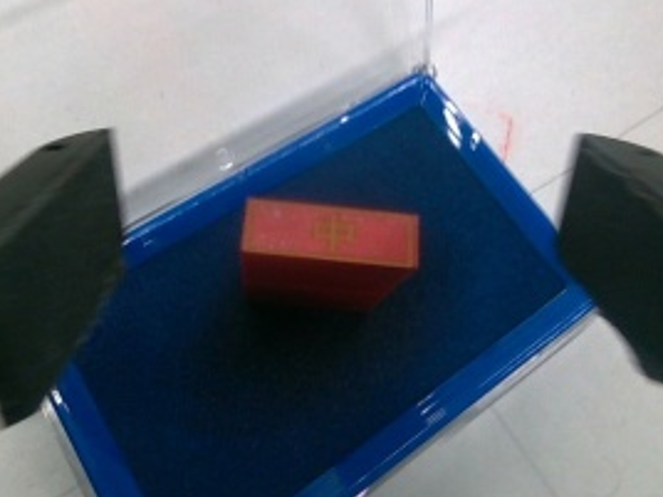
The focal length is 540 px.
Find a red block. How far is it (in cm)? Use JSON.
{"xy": [332, 250], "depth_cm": 10.4}
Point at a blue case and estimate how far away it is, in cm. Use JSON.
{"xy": [523, 342], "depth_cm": 13.6}
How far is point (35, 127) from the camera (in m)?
0.16
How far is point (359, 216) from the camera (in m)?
0.11
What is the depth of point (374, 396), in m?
0.13
